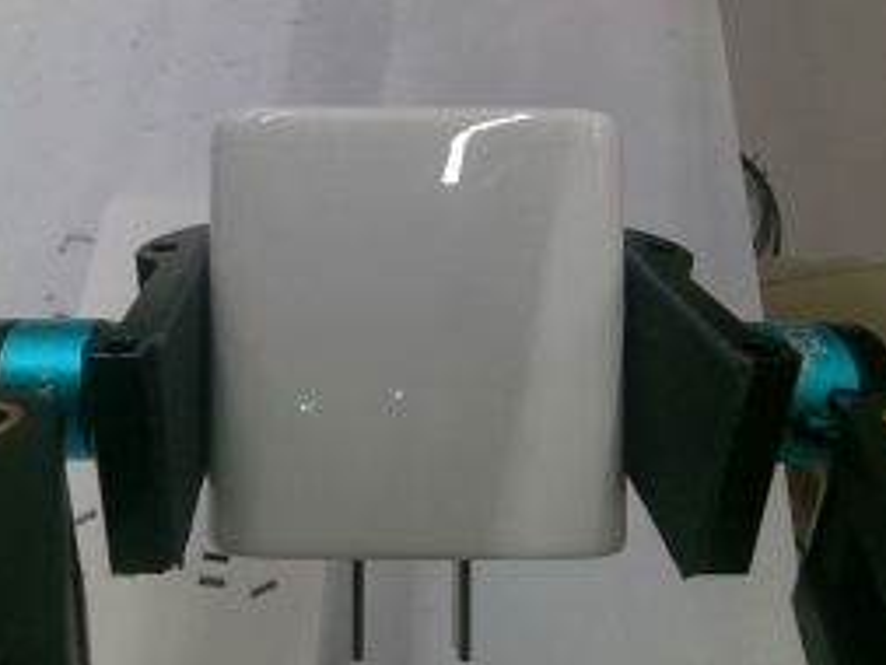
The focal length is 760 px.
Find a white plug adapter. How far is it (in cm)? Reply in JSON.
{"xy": [421, 260], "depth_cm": 7.6}
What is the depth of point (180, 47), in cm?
31.8
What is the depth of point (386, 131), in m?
0.08
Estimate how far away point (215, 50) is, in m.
0.32
